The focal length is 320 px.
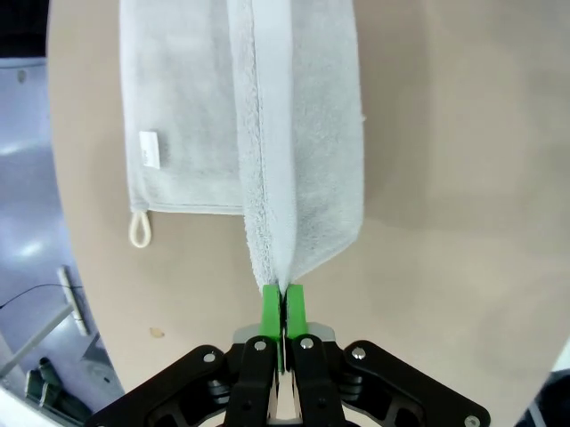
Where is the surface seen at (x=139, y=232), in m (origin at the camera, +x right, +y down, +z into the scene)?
(-0.141, 0.013, 0.294)

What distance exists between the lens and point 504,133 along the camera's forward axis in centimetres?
20.8

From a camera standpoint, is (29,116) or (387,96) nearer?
(387,96)

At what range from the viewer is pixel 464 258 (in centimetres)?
25.0

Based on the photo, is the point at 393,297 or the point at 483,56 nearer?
the point at 483,56

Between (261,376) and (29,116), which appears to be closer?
(261,376)

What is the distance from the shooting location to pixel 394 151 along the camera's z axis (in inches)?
9.05

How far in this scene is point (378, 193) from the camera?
0.798 ft

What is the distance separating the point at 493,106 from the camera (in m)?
0.202

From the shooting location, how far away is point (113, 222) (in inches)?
11.63

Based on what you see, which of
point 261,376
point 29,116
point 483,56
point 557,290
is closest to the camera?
point 261,376

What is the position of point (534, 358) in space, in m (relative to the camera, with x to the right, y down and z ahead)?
(0.297, 0.165, 0.274)

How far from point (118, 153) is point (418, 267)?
0.943 ft

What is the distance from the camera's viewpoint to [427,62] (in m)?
0.202

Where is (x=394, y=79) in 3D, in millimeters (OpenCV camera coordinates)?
(80, -102, 211)

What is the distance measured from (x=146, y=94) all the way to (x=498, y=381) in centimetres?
48.2

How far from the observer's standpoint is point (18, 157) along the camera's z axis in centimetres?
136.8

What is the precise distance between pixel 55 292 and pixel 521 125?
228.7cm

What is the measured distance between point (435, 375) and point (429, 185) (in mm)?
217

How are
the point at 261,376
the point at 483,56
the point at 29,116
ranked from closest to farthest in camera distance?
the point at 261,376, the point at 483,56, the point at 29,116

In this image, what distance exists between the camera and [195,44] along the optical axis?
0.730ft

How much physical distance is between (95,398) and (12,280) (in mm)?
1196

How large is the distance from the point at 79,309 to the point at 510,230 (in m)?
2.117
